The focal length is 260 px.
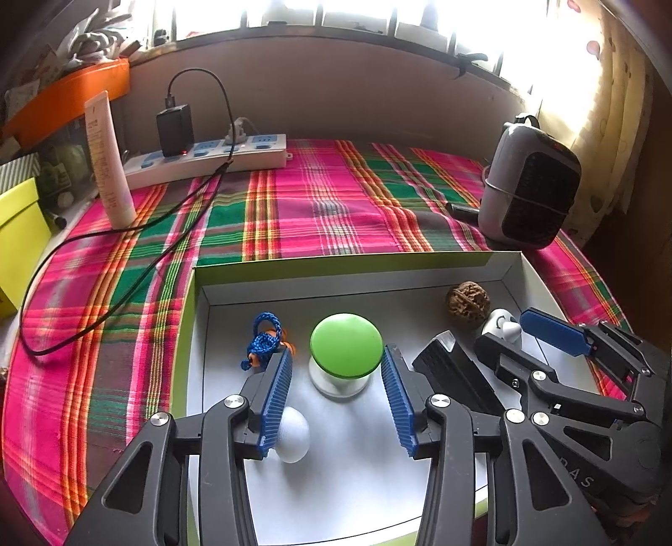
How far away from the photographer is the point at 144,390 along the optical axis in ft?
0.36

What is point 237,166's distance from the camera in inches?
10.86

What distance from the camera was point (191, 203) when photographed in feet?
0.77

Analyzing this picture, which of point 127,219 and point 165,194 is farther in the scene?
point 165,194

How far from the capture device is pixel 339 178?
289 millimetres

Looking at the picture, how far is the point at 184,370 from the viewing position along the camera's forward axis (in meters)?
0.10

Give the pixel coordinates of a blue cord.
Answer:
[263,338]

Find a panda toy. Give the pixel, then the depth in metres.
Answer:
[502,326], 0.138 metres

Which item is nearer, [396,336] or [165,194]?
[396,336]

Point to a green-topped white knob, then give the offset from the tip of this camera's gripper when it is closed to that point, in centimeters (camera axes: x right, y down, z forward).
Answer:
(345,347), offset (0.5, -0.8, -1.8)

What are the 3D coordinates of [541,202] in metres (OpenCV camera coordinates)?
(0.204, -0.082, 0.187)

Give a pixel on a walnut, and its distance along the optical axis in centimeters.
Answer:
[467,303], 14.6 centimeters

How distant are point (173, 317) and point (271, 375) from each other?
9.7 centimetres

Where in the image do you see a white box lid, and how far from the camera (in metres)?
(354, 279), 0.159 metres

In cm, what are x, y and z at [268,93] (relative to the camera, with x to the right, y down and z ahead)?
(-12.2, -34.7, 36.2)

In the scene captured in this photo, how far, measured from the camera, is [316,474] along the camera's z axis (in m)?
0.10

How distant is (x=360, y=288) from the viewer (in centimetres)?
16.6

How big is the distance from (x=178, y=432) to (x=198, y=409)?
0.05 meters

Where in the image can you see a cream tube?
(110,160)

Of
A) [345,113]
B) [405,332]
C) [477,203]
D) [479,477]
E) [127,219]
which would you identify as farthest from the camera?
[345,113]

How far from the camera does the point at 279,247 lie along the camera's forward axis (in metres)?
0.19

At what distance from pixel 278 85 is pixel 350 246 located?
380 millimetres

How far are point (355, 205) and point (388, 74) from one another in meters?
0.35
